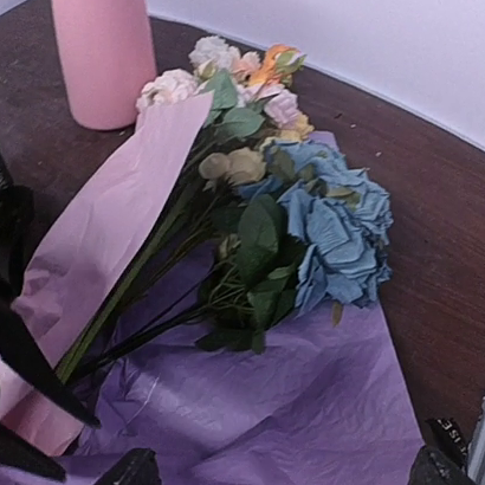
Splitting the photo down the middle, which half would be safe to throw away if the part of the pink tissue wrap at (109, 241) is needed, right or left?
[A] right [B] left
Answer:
[A]
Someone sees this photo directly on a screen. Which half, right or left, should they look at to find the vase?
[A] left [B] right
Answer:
[A]
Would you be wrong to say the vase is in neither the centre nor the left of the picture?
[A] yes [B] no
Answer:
[A]
